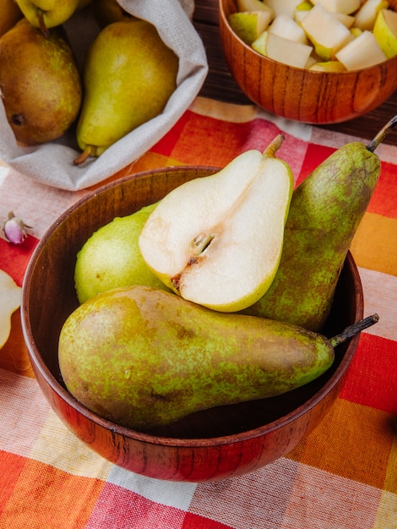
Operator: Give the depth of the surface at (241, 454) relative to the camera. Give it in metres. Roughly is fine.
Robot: Roughly 0.42 metres from the viewpoint.
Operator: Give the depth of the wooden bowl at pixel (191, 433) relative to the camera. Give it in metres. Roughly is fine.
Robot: Roughly 0.46 metres from the viewpoint.
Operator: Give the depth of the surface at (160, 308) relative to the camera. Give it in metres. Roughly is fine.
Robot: Roughly 0.43 metres from the viewpoint.
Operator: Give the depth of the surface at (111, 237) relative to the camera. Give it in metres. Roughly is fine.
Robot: Roughly 0.49 metres from the viewpoint.
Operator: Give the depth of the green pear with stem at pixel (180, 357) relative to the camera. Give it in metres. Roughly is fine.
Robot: Roughly 0.42 metres from the viewpoint.
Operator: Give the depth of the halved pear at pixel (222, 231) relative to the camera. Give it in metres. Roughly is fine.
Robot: Roughly 0.46 metres from the viewpoint.
